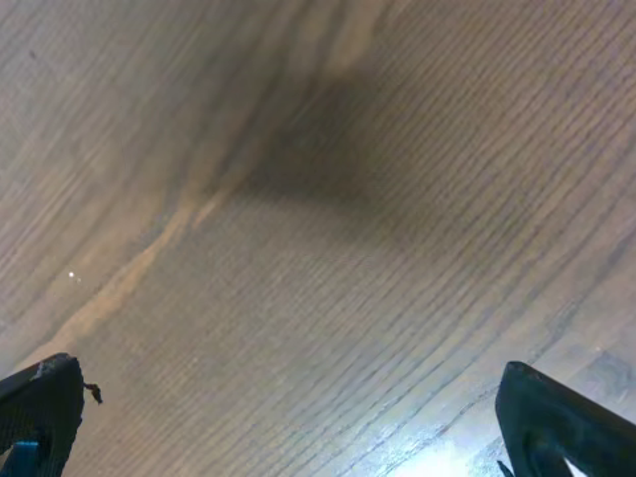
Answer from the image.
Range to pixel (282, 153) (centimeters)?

Approximately 23.6 centimetres.

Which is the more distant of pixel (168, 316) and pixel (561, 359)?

Pixel (168, 316).

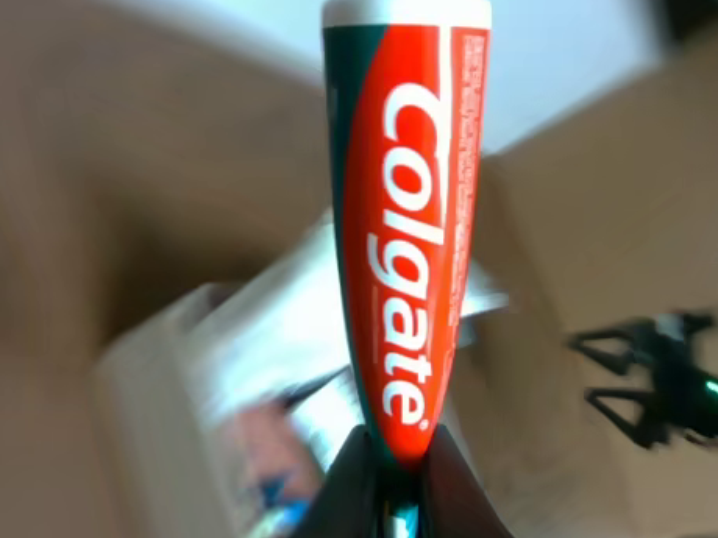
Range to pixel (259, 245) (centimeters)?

Approximately 48.0 centimetres.

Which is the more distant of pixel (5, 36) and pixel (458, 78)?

Pixel (5, 36).

